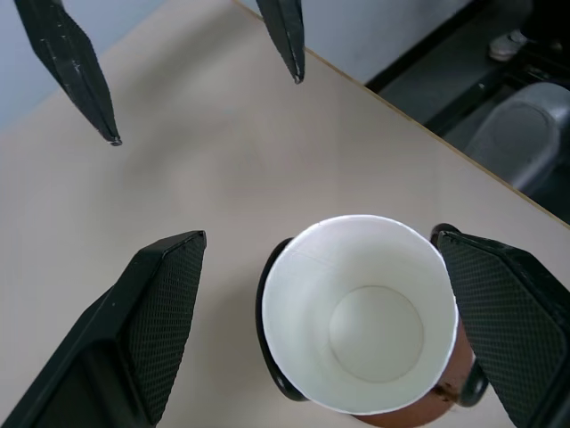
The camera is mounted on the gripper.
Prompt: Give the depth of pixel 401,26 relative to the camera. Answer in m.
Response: The camera is 1.005 meters from pixel 401,26.

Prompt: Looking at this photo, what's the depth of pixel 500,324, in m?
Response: Approximately 0.074 meters.

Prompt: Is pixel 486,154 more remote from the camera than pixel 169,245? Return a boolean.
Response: true

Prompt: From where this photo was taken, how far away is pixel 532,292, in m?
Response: 0.065 meters or so.

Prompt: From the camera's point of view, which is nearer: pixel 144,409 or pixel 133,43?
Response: I'd say pixel 144,409.

